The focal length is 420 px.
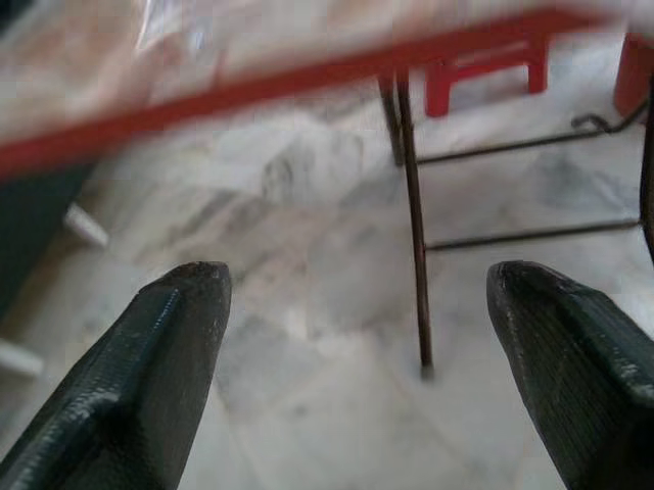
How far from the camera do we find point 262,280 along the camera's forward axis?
3.341 feet

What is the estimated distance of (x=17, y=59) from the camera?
21.9 cm

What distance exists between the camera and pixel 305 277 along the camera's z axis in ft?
3.260

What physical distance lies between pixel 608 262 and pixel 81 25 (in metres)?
0.945

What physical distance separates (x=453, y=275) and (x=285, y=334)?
39.0 centimetres

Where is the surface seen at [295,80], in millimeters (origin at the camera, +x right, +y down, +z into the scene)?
(-13, -63, 159)

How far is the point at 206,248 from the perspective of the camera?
3.719ft

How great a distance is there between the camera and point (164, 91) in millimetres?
167

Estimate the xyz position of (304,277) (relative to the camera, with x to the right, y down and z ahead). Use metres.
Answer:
(-0.063, 0.078, 0.994)

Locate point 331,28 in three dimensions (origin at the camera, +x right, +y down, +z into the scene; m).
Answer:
(0.000, -0.081, 0.153)

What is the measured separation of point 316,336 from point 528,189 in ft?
2.007

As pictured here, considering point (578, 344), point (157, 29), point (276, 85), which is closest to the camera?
point (578, 344)

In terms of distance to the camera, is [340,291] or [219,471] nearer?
[219,471]

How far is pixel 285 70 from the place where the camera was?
0.158 m

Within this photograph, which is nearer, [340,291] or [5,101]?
[5,101]

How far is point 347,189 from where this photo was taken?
1139mm

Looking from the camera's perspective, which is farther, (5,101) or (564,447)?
(5,101)

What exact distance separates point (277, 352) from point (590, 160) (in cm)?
87.9

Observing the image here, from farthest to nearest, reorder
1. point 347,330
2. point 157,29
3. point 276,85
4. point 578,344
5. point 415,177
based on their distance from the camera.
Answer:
point 347,330, point 415,177, point 157,29, point 276,85, point 578,344

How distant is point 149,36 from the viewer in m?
0.187

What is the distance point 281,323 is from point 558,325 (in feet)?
2.932

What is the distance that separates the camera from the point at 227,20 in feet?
0.563

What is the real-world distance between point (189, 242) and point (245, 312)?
322mm
